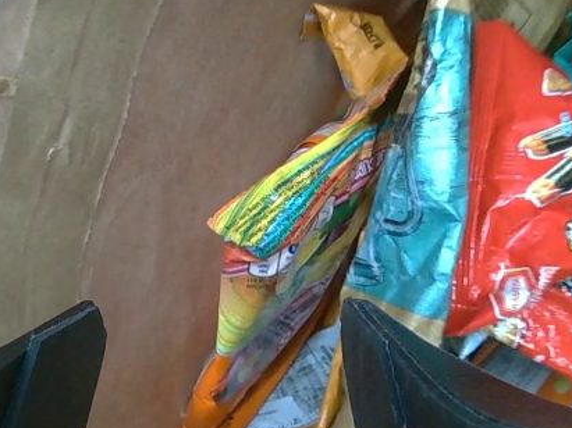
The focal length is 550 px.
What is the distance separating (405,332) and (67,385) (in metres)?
0.07

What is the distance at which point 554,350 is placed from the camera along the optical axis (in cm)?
19.4

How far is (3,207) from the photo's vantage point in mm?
141

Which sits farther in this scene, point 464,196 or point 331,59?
point 331,59

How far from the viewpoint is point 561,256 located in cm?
17.3

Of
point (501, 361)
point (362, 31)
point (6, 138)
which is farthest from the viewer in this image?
point (501, 361)

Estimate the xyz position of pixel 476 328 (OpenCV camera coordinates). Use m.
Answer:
(0.057, 0.035, 0.166)

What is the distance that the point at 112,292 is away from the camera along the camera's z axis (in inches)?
7.38

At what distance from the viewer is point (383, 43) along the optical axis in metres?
0.23

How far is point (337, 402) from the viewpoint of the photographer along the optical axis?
20.8 centimetres

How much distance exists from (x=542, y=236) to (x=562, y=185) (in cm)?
1.7

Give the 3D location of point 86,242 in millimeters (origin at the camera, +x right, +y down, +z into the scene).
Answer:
(-65, 9, 173)

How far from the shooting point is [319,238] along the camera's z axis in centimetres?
18.5

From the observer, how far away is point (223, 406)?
21.8cm

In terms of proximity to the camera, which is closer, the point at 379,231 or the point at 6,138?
the point at 6,138

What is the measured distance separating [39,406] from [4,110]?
78mm

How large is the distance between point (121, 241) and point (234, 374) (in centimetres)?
6.5
